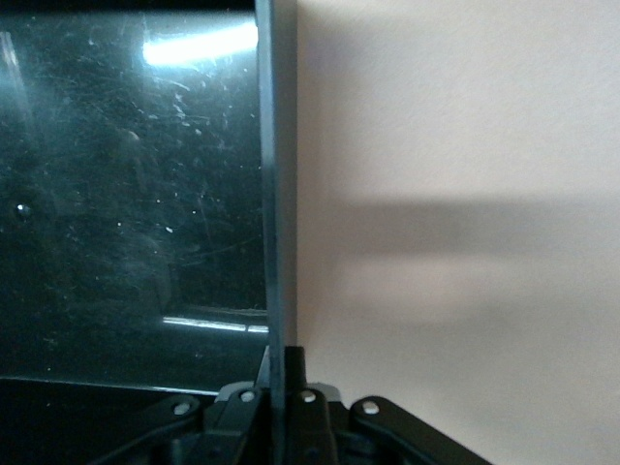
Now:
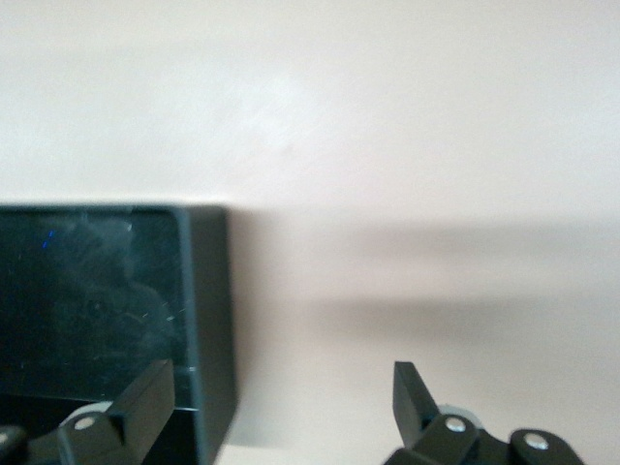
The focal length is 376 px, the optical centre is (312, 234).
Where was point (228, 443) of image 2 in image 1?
out of view
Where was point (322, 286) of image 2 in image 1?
[457, 190]
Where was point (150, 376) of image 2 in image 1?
on the gripper
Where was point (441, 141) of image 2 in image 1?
out of view
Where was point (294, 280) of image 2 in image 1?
[405, 180]
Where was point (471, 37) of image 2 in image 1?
out of view
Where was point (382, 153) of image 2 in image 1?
out of view
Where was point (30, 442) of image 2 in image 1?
on the gripper
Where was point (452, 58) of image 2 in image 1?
out of view
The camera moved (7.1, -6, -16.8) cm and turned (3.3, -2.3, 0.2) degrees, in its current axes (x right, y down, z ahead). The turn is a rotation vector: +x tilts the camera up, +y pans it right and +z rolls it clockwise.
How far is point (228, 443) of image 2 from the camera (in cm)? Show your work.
Same point in image 1: out of view, so can't triangulate
Depth by eye ≈ 39.4 cm
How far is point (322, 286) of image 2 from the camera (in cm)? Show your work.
Same point in image 1: (457, 190)
Lens distortion: small
With the camera's turn undone = (457, 190) rotated by (-3.3, 2.3, -0.2) degrees = (474, 211)
Disparity in x = 474 - 322 = 152 px
Pixels from centre = 474 - 312 = 162 px
Depth = (focal length × move right - pixels from centre × move ahead) / disparity = (376 × 7.1 - 162 × (-16.8)) / 152 = (2669.6 - (-2721.6)) / 152 = 5391.2 / 152 = 35.5 cm
